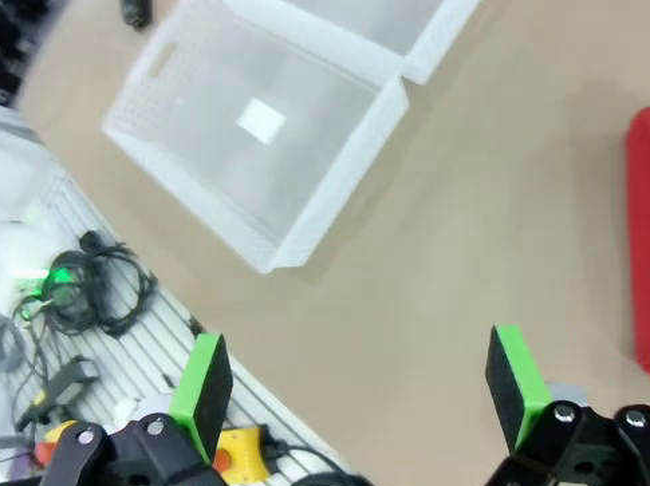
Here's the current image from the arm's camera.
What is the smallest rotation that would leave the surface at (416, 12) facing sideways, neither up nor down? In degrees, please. 89
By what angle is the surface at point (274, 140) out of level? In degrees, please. 0
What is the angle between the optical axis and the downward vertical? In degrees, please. 25
